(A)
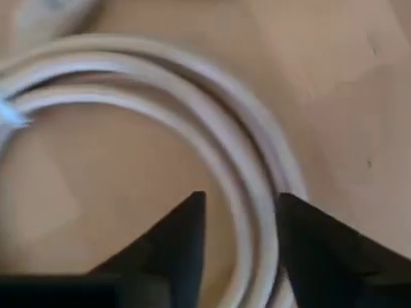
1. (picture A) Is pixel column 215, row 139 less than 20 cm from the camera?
Yes
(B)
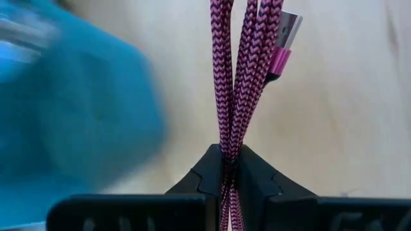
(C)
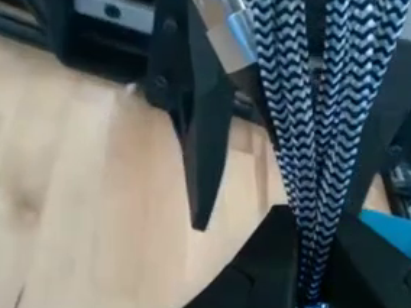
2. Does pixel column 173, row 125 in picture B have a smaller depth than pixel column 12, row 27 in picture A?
No
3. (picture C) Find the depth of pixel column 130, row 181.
51.4 cm
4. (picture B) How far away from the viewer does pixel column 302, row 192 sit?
6.0 cm
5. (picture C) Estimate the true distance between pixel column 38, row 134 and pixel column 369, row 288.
47.0 cm
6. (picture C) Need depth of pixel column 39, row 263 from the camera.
42.5 cm
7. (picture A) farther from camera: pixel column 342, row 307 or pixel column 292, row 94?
Pixel column 292, row 94
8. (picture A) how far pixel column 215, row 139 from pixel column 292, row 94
3.4 cm
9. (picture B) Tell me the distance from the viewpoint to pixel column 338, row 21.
17.7 cm
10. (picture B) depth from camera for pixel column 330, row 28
18.0 cm
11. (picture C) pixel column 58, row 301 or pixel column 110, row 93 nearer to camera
Pixel column 58, row 301
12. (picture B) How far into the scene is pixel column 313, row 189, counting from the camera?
19.6 cm
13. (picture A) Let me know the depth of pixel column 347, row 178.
12.5 cm
